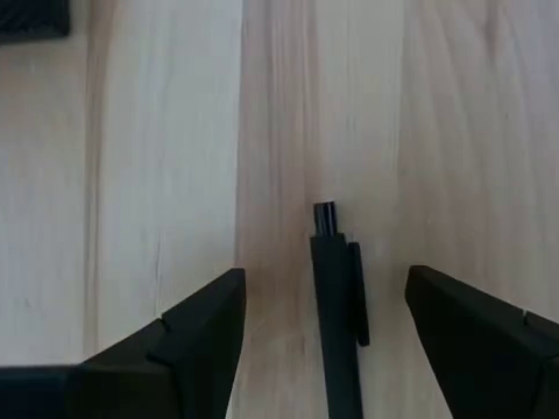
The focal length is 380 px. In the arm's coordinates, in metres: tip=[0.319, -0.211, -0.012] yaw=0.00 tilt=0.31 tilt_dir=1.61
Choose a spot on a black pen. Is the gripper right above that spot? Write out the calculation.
Black pen: at (337, 314)
Going straight down, the gripper lands at: (325, 279)
Offset right in the picture: about 0.004 m
Offset up in the picture: about -0.010 m
Picture right, in the arm's axes = (cos(yaw), sin(yaw)) = (cos(0.00), sin(0.00)) = (1.000, 0.000)
Picture up, in the arm's axes = (-sin(yaw), cos(yaw)) = (0.000, 1.000)
Move = offset right * picture right + offset up * picture up = 0.004 * (1.000, 0.000) + (-0.010) * (0.000, 1.000) = (0.004, -0.010) m
Goal = tip + move = (0.319, -0.211) + (0.004, -0.010) = (0.323, -0.221) m
Distance to move = sqrt(0.004^2 + (-0.010)^2) = 0.011 m
Lined up (within 0.02 m)? 0.011 < 0.02, so yes
